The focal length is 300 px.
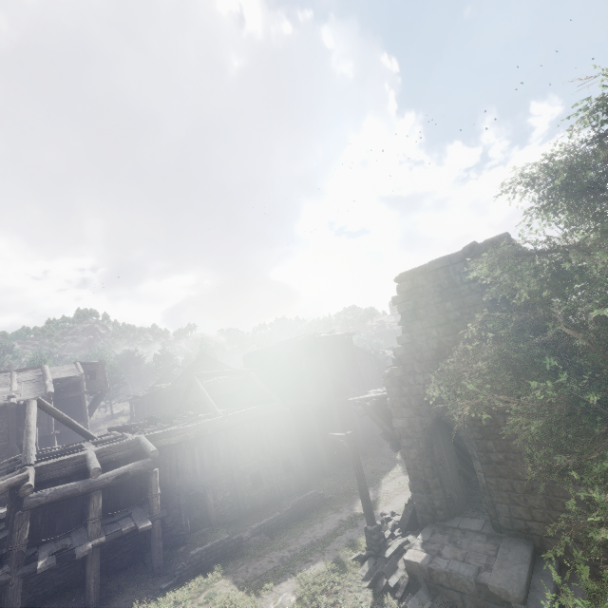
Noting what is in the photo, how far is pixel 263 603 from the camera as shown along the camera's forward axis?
1034cm

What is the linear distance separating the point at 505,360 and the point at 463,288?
5836 millimetres

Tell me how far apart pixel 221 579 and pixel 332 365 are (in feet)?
63.4

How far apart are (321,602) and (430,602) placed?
348 cm

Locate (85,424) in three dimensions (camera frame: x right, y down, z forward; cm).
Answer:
(-1972, 1082, 2738)

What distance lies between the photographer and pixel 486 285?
10523mm

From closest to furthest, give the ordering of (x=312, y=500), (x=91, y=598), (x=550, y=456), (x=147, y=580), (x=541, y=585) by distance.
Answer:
(x=550, y=456) < (x=541, y=585) < (x=91, y=598) < (x=147, y=580) < (x=312, y=500)

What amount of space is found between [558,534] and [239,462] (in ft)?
50.3

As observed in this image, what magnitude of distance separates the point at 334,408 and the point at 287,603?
15.4 m

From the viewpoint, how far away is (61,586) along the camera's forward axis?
1278 cm

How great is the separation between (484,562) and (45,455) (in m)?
21.7

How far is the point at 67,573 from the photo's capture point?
13.0 m

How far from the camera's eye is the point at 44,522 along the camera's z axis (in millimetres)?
13117

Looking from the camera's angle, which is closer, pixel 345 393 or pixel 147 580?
pixel 147 580

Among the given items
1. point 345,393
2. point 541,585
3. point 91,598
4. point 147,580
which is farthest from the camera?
point 345,393

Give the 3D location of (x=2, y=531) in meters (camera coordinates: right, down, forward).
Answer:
(-15.11, 11.40, 15.23)

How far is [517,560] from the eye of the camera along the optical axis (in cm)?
908

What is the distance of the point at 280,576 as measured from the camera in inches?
460

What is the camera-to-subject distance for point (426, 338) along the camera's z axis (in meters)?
12.0

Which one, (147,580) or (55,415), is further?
(55,415)

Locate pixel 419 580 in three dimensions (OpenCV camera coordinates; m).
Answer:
(3.72, 8.93, 9.80)

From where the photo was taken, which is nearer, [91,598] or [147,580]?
[91,598]

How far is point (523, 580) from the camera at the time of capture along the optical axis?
8.38 meters
